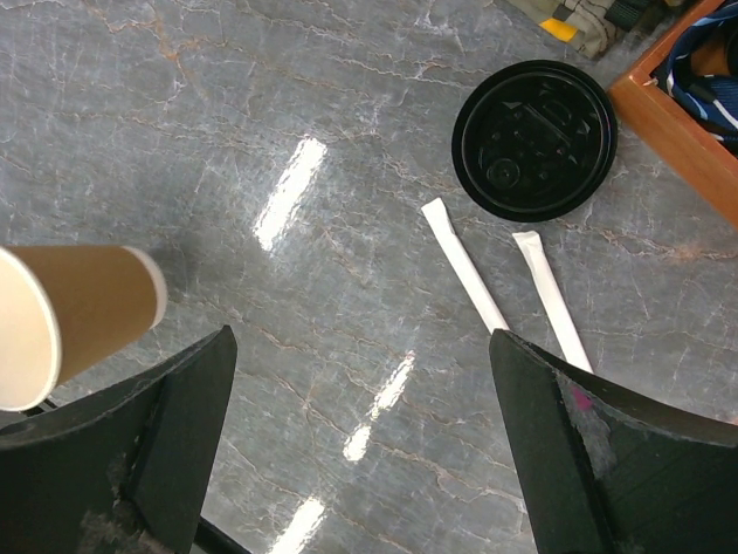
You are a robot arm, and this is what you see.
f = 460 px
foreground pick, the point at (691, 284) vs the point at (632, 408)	the point at (632, 408)
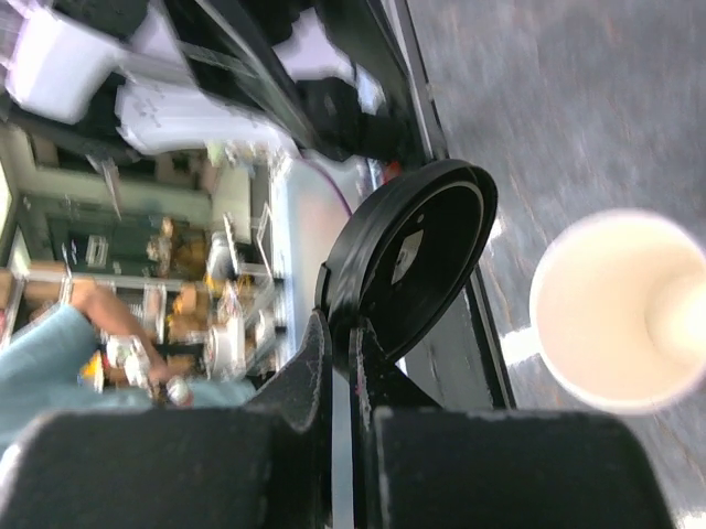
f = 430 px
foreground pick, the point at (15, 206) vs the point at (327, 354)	the point at (327, 354)
